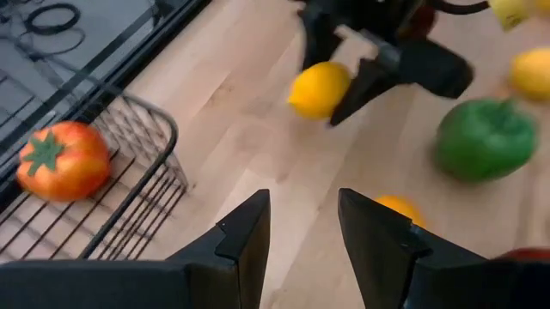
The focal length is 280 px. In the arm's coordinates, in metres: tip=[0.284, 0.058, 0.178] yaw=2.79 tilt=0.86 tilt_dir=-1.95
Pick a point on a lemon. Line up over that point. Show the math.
Lemon: at (318, 88)
Going straight down, the gripper lands at: (283, 270)
Gap right in the image ≈ 0.026 m
Gap up in the image ≈ 0.129 m
Image right, in the arm's axes = (cos(yaw), sin(yaw)) = (cos(2.79), sin(2.79)) = (-0.939, 0.344)
Image up, in the arm's axes = (-sin(yaw), cos(yaw)) = (-0.344, -0.939)
Move = gap right × image right + gap up × image up = 0.026 × (-0.939, 0.344) + 0.129 × (-0.344, -0.939) = (-0.069, -0.112) m
Goal = tip + move = (0.284, 0.058) + (-0.069, -0.112) = (0.215, -0.054) m
Distance to move = √((-0.069)² + (-0.112)²) = 0.132 m
Already lined up (within 0.02 m)? 0.132 ≥ 0.02, so no
